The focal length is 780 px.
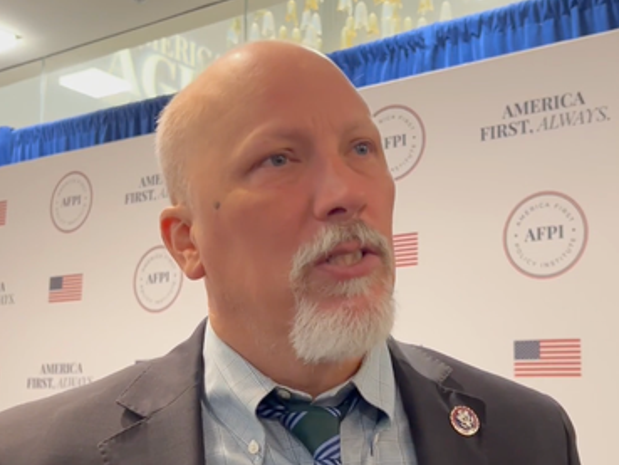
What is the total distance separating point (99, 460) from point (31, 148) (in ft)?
11.9

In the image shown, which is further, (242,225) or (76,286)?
(76,286)

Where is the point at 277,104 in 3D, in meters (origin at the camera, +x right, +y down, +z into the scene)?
(-0.04, -0.17, 1.04)

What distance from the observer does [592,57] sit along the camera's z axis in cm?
201

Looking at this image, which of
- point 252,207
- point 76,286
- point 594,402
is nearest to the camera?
point 252,207

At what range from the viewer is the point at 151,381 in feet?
3.51

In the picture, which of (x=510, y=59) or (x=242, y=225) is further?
(x=510, y=59)

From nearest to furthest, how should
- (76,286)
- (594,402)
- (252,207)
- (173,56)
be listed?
(252,207), (594,402), (76,286), (173,56)

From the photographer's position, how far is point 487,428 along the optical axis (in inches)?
41.0

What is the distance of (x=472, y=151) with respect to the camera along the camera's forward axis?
2212 mm

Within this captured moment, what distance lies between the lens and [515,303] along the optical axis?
2.07 metres

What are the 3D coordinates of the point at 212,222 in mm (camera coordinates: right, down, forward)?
(-131, -13, 1054)

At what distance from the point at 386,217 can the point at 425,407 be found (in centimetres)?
26

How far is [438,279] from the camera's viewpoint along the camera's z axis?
221 cm

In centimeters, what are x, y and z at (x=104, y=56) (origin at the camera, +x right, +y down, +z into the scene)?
(-112, -97, 434)

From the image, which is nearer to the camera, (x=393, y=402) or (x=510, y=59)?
(x=393, y=402)

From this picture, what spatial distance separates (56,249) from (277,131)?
244 cm

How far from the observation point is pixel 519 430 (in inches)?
41.7

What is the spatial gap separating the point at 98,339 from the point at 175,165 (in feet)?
6.76

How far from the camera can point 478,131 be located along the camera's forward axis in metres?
2.20

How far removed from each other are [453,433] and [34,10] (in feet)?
11.9

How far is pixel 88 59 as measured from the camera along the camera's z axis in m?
4.44

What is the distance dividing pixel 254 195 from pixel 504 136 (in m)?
1.31
